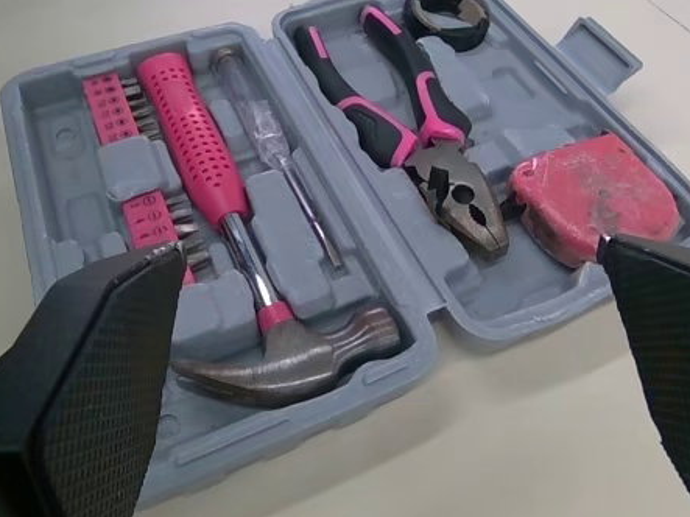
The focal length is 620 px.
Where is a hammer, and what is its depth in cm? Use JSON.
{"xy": [304, 362], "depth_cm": 20.1}
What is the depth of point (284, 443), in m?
0.18
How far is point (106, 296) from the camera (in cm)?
7.5
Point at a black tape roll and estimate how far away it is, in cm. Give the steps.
Position in the image: (443, 0)
Edge pixels: (404, 4), (486, 29)
Apparent size = √((486 − 404)² + (29 − 4)²) = 86 px
Actual size ≈ 4.4 cm
Depth = focal length × actual size ÷ apparent size = 620 × 4.4 ÷ 86 = 31.7 cm
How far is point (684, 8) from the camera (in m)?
0.37
